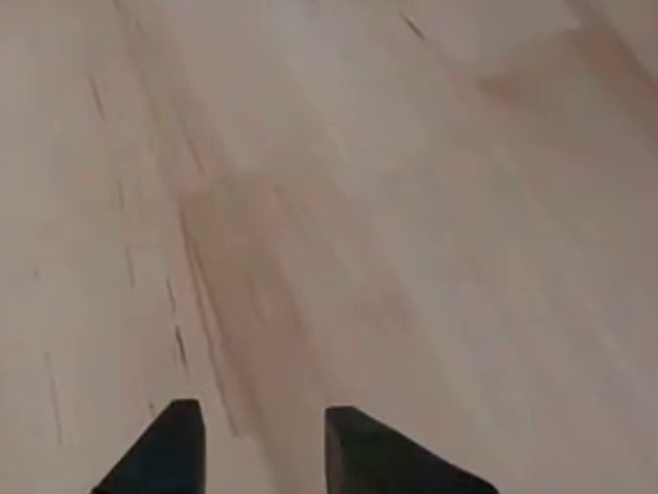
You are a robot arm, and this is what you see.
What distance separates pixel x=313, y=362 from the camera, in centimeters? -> 18 centimeters
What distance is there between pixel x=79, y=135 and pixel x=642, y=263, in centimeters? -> 16 centimeters
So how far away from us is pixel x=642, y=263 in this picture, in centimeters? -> 19 centimeters
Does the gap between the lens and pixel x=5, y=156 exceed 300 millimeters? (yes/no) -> no
